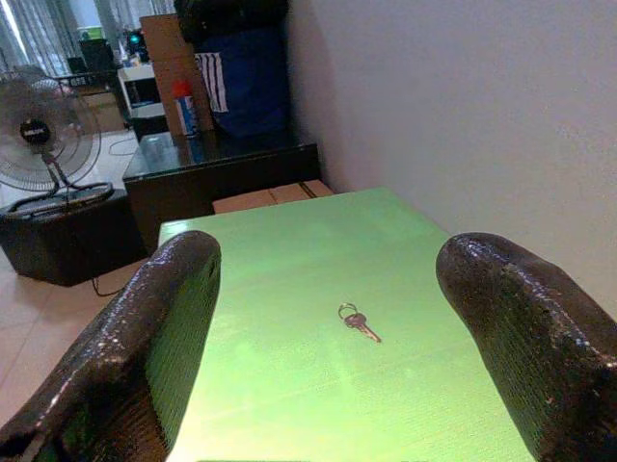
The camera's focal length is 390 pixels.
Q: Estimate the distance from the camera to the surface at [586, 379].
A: 58mm
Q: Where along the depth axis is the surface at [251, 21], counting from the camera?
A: 1085mm
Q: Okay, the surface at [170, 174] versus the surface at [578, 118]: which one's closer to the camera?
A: the surface at [578, 118]
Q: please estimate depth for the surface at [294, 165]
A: 1067mm
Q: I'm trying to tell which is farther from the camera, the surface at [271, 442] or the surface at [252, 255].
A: the surface at [252, 255]
